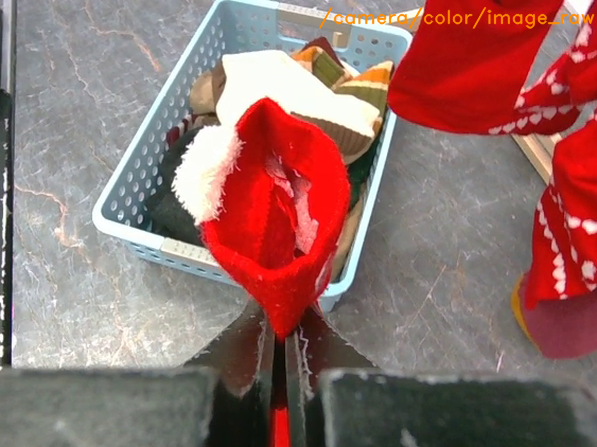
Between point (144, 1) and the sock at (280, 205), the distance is 59cm.
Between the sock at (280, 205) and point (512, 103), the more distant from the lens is point (512, 103).
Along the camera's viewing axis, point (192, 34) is 58cm out.
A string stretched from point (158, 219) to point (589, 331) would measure 35cm.
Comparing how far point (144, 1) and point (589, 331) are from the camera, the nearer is point (589, 331).
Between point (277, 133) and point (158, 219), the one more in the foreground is point (277, 133).
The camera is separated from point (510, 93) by 27cm.
